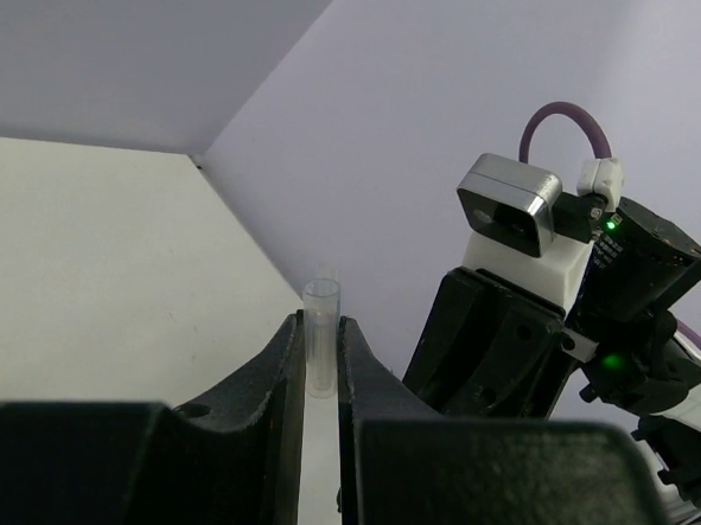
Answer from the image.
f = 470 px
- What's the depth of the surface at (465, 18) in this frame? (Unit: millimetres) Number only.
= 749
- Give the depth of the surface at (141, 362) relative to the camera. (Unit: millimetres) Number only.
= 508
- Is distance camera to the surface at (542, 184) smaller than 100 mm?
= nope
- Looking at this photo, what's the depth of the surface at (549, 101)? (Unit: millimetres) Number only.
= 725
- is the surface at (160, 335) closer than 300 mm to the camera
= nope
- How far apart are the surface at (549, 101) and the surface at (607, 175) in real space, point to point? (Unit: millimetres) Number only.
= 594
